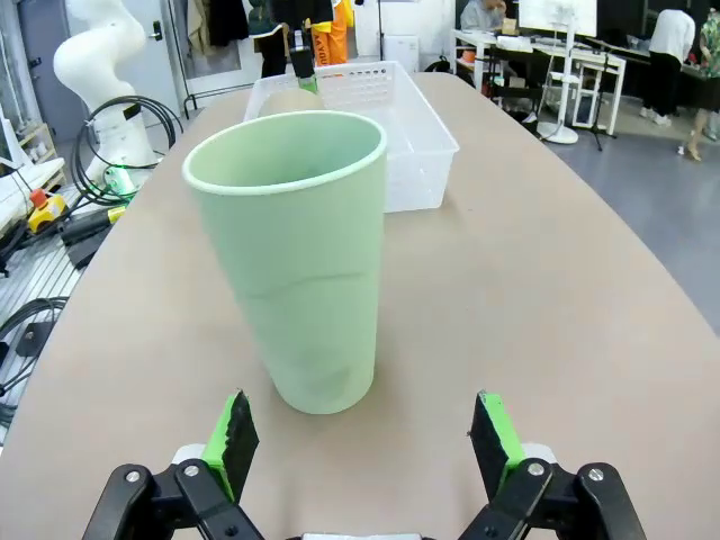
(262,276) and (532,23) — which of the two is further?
(532,23)

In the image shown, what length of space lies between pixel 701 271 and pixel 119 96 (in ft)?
7.661

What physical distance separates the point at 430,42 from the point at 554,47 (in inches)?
54.96

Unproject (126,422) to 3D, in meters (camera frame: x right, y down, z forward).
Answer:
(-0.161, 0.096, 0.238)

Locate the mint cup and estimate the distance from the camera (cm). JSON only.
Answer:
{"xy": [298, 258], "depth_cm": 14.8}

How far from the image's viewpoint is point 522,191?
1.436ft

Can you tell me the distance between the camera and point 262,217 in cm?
13.4

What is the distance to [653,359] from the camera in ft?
0.820

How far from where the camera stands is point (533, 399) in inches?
9.42

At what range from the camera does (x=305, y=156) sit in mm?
196

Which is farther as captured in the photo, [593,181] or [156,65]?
[156,65]

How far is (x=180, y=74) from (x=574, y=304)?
4.058 m

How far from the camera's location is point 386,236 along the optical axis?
0.380m

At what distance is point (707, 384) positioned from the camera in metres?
0.224

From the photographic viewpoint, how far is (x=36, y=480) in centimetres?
19.4

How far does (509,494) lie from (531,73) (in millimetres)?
2897

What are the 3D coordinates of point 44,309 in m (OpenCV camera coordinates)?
(-0.503, 0.043, 0.511)

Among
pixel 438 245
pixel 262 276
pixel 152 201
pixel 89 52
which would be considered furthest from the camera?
pixel 89 52
